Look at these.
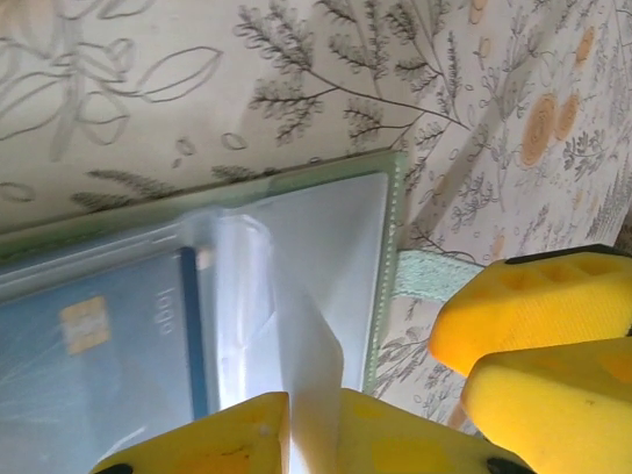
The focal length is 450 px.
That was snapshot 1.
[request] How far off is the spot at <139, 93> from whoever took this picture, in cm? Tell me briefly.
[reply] The spot at <139, 93> sits 8.9 cm from the camera.
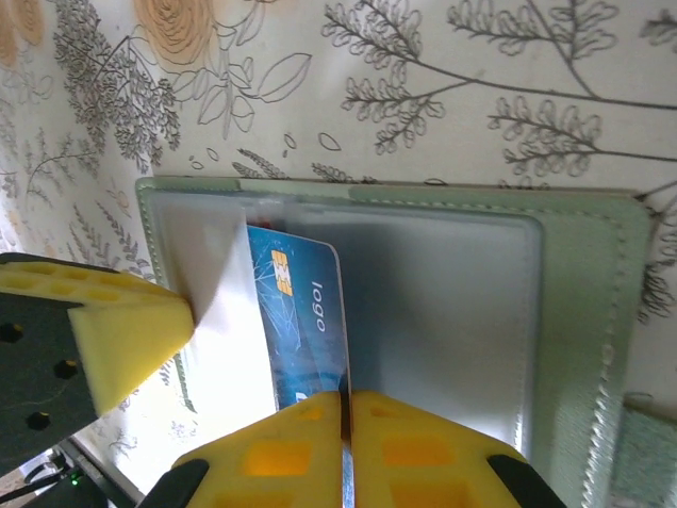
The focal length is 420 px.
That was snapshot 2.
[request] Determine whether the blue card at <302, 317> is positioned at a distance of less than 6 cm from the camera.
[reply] No.
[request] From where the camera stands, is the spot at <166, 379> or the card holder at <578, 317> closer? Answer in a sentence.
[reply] Comparing the spot at <166, 379> with the card holder at <578, 317>, the nearer to the camera is the card holder at <578, 317>.
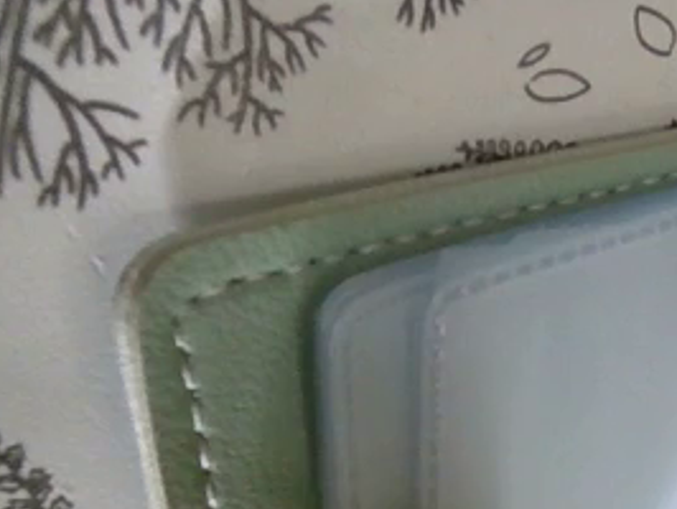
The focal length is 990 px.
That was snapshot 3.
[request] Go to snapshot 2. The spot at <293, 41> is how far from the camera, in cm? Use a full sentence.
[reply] The camera's distance to the spot at <293, 41> comes out to 9.9 cm.
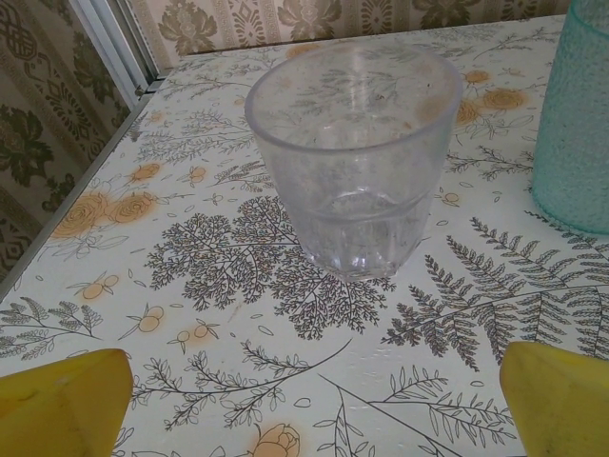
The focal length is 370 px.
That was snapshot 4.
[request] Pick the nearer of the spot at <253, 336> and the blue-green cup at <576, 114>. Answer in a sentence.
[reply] Comparing the spot at <253, 336> and the blue-green cup at <576, 114>, the smaller distance from the camera belongs to the blue-green cup at <576, 114>.
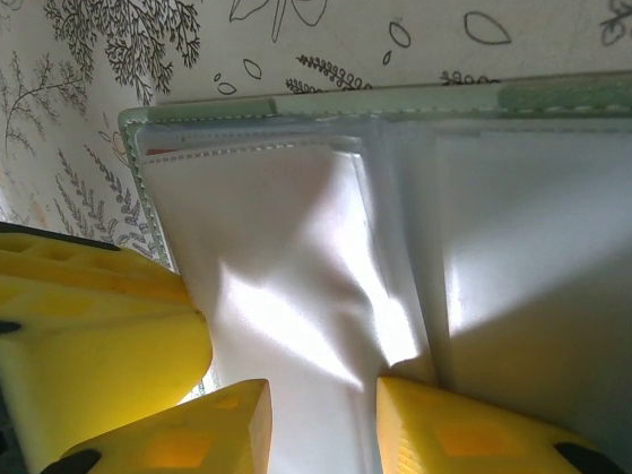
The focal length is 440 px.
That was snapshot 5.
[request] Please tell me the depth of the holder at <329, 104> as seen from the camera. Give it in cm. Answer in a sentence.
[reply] Looking through the camera, the holder at <329, 104> is about 7.8 cm away.
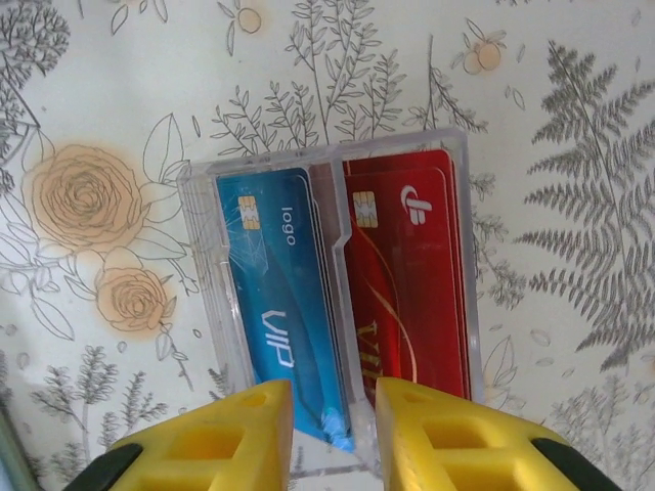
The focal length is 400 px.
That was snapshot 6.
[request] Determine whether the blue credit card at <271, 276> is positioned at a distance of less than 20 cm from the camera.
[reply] Yes.
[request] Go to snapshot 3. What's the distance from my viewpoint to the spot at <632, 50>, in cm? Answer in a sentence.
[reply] The camera sees the spot at <632, 50> at a depth of 7.9 cm.
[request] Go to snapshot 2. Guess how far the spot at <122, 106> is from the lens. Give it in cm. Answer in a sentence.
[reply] The z-distance from the camera to the spot at <122, 106> is 15.5 cm.
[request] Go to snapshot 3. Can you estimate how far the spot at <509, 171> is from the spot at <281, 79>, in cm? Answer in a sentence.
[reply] The estimated distance from the spot at <509, 171> to the spot at <281, 79> is 1.9 cm.
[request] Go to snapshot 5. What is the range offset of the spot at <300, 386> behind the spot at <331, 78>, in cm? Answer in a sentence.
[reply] Relative to the camera, the spot at <300, 386> is deeper than the spot at <331, 78> by 3.0 cm.
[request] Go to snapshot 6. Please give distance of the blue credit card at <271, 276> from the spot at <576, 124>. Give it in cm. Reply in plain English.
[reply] Straight-line distance, the blue credit card at <271, 276> to the spot at <576, 124>: 14.7 cm.
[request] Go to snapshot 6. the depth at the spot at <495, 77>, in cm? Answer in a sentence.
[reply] From where the picture was taken, the spot at <495, 77> is about 16.1 cm away.
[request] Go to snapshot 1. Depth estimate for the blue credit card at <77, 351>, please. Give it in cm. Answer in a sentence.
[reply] Judging by eye, the blue credit card at <77, 351> is 8.8 cm from the camera.
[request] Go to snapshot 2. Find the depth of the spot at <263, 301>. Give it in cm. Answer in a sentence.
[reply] The distance between the lens and the spot at <263, 301> is 12.3 cm.
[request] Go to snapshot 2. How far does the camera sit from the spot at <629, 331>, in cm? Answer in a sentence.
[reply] The spot at <629, 331> appears at a camera distance of 7.5 cm.
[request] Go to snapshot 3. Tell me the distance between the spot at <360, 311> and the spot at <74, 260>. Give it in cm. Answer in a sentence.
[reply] The spot at <360, 311> and the spot at <74, 260> are 1.9 cm apart.
